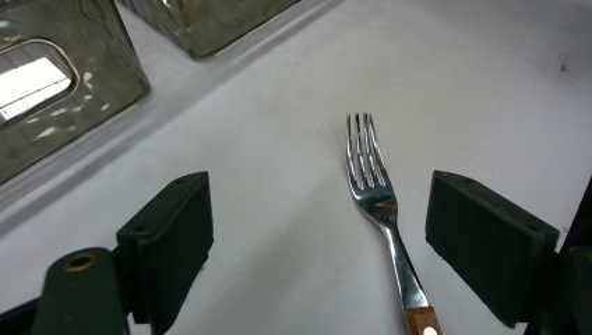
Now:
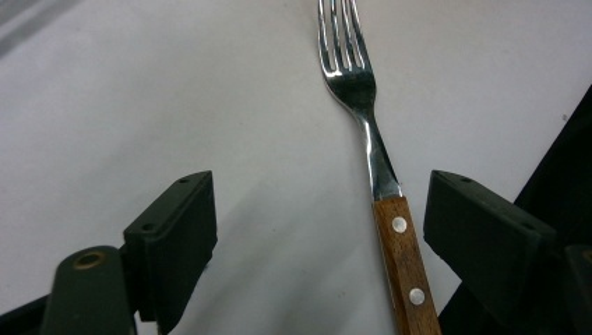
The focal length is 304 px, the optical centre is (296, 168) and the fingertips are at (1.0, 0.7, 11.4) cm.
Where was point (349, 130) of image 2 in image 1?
[377, 241]
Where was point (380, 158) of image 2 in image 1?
[407, 269]
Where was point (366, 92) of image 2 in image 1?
[389, 208]
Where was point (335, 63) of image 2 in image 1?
[361, 182]
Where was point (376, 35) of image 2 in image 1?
[393, 157]
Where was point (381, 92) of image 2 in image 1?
[402, 207]
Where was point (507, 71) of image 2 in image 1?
[507, 188]
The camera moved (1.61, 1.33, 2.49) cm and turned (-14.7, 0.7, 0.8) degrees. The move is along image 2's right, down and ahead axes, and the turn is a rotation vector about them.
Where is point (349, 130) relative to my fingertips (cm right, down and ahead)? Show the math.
Same point in image 1: (377, 241)
Lens distortion: small
With the camera's turn undone = (377, 241) rotated by (14.7, -0.7, -0.8) degrees = (371, 160)
Parallax in y = 160 - 130 = 30 px
Pixels from centre = 160 - 168 = -8 px
Depth = (focal length * move down - pixels from centre * move ahead) / parallax = (304 * 1.33 - (-8) * 2.49) / 30 = (404.32 - (-19.92)) / 30 = 424.24 / 30 = 14.1 cm
Right of the camera = (x - centre x) * depth / focal length = (349 - 296) * 14.1 / 304 = 2.5 cm
Down from the camera = (y - centre y) * depth / focal length = (130 - 168) * 14.1 / 304 = -1.8 cm
Offset = (right, down, depth) - fingertips = (2.5, -1.8, 14.1) - (1.0, 0.7, 11.4) = (1.5, -2.5, 2.7) cm
Is that point where the fingertips would close? no
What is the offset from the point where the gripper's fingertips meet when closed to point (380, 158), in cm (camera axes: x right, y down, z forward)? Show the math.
Same point in image 1: (407, 269)
Lens distortion: small
With the camera's turn undone = (407, 269) rotated by (14.7, -0.7, -0.8) degrees = (398, 186)
Parallax in y = 186 - 158 = 28 px
Pixels from centre = 186 - 168 = 18 px
Depth = (focal length * move down - pixels from centre * move ahead) / parallax = (304 * 1.33 - 18 * 2.49) / 28 = (404.32 - 44.82) / 28 = 359.5 / 28 = 12.8 cm
Right of the camera = (x - centre x) * depth / focal length = (380 - 296) * 12.8 / 304 = 3.5 cm
Down from the camera = (y - centre y) * depth / focal length = (158 - 168) * 12.8 / 304 = -0.4 cm
Offset = (right, down, depth) - fingertips = (3.5, -0.4, 12.8) - (1.0, 0.7, 11.4) = (2.5, -1.1, 1.4) cm
Is that point where the fingertips would close? no
